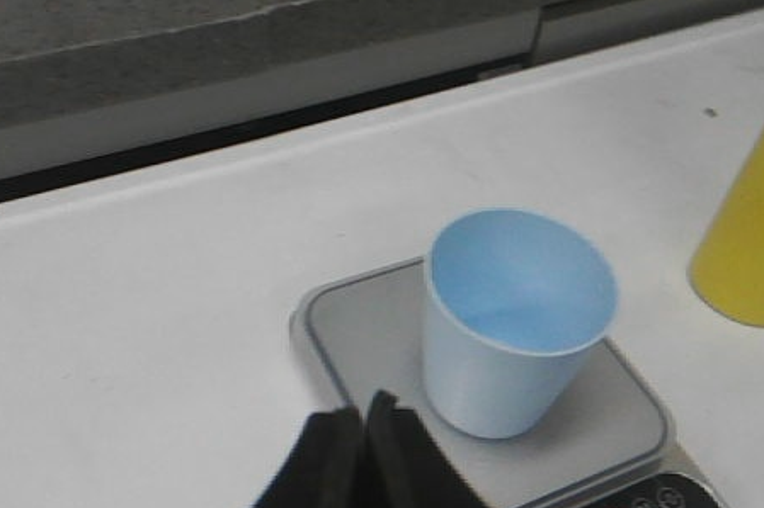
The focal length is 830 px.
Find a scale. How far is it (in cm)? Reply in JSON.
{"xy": [599, 488], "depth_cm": 36.8}
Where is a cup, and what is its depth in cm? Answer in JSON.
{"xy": [519, 303], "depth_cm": 36.8}
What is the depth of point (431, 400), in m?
0.374
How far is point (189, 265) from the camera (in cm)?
47.1
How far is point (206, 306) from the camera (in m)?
0.453
